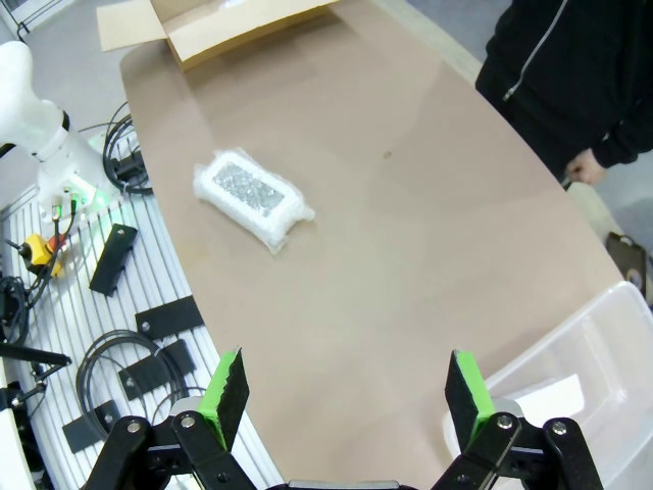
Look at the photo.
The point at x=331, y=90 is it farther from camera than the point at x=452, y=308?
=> Yep.
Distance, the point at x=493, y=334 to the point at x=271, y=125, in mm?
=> 401
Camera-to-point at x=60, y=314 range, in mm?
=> 533
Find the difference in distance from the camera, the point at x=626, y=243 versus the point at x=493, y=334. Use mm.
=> 685
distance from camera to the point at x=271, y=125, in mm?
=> 507
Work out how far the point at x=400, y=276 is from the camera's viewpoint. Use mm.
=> 424
